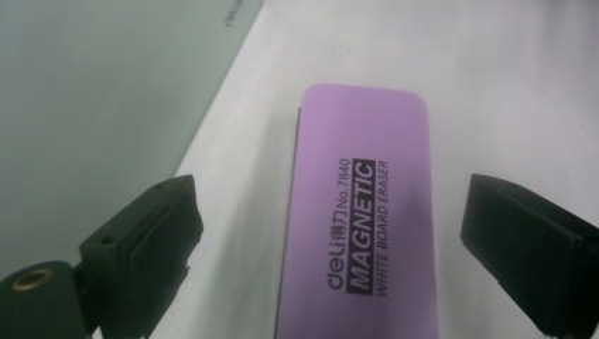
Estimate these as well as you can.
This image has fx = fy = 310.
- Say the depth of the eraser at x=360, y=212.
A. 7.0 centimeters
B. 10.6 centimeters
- B
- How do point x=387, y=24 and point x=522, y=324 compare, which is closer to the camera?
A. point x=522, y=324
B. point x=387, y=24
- A
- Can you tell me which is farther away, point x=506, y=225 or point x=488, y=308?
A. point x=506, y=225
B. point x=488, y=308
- B
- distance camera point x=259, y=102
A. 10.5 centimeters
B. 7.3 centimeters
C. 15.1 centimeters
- C
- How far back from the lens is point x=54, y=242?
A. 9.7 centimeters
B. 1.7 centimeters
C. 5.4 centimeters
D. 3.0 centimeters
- A
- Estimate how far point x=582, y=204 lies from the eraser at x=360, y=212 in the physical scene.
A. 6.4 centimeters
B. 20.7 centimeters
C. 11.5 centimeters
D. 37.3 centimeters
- C
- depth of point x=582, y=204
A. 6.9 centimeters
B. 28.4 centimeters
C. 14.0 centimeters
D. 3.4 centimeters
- C
